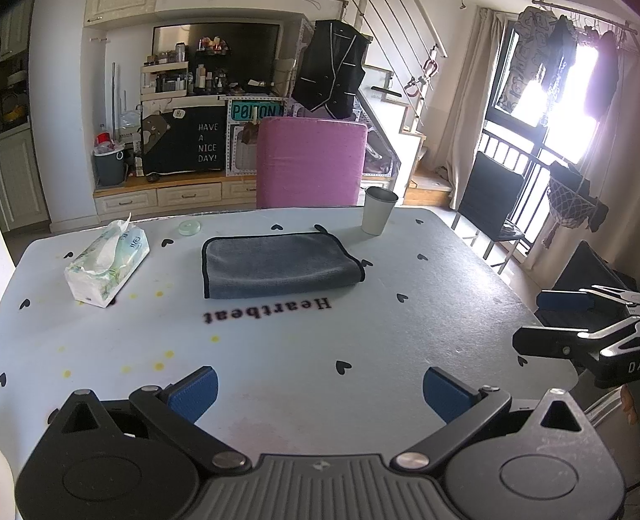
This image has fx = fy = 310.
1. which is deeper the tissue pack at (x=106, y=266) or the small round lid at (x=189, y=228)
[A] the small round lid
[B] the tissue pack
A
2. Could you work out the distance between the white table at (x=279, y=347) and the tissue pack at (x=106, y=266)?
[A] 19 centimeters
[B] 34 centimeters
B
3. Depth to the white table at (x=279, y=347), please.
[A] 23 centimeters
[B] 92 centimeters
[C] 46 centimeters
C
4. Roughly how far is the pink chair at (x=311, y=159) from the small round lid at (x=189, y=228) in the actual scene?
[A] 150 centimeters
[B] 47 centimeters
[C] 26 centimeters
[D] 84 centimeters
A
5. please estimate depth for the pink chair at (x=311, y=159)
[A] 380 centimeters
[B] 108 centimeters
[C] 203 centimeters
C
6. depth of the metal cup at (x=377, y=210)
[A] 52 centimeters
[B] 144 centimeters
[C] 103 centimeters
[D] 73 centimeters
D
